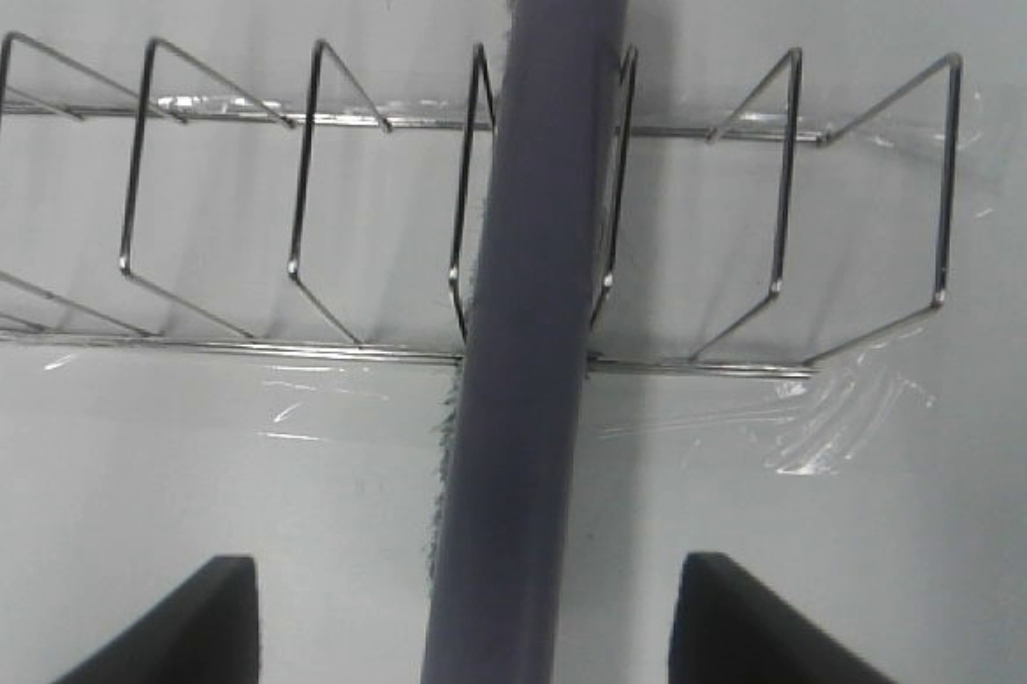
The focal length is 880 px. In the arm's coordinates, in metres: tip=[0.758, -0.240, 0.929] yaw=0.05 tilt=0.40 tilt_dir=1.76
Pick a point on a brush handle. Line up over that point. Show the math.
Brush handle: at (516, 458)
Going straight down, the gripper lands at: (477, 537)
Gap right in the image ≈ 0.009 m
Gap up in the image ≈ 0.019 m
Image right, in the arm's axes = (cos(yaw), sin(yaw)) = (cos(0.05), sin(0.05)) = (0.999, 0.050)
Image up, in the arm's axes = (-sin(yaw), cos(yaw)) = (-0.050, 0.999)
Move = gap right × image right + gap up × image up = 0.009 × (0.999, 0.050) + 0.019 × (-0.050, 0.999) = (0.008, 0.019) m
Target = tip + move = (0.758, -0.240) + (0.008, 0.019) = (0.766, -0.221) m
Length of the move = √(0.008² + 0.019²) = 0.021 m
Lined up already (within 0.02 m)? 0.021 ≥ 0.02, so no
